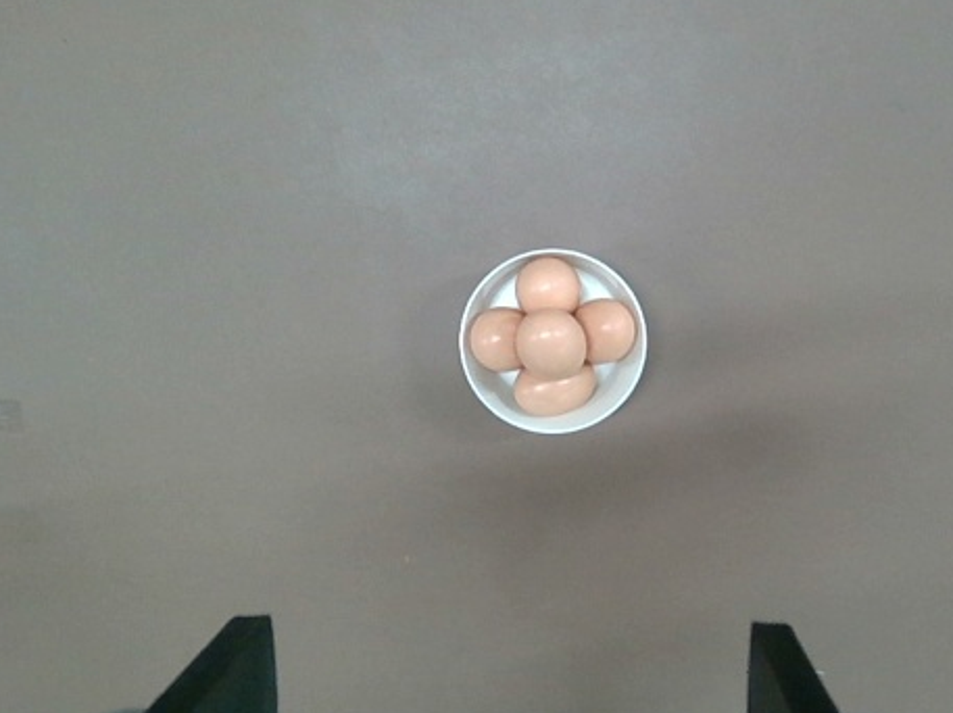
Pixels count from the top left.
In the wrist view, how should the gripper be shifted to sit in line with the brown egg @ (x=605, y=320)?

right 3.5 cm, then up 3.5 cm

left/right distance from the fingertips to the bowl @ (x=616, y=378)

right 4.3 cm

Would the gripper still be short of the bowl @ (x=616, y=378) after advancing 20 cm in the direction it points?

yes

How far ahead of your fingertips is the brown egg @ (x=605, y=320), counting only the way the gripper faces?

~35.4 cm

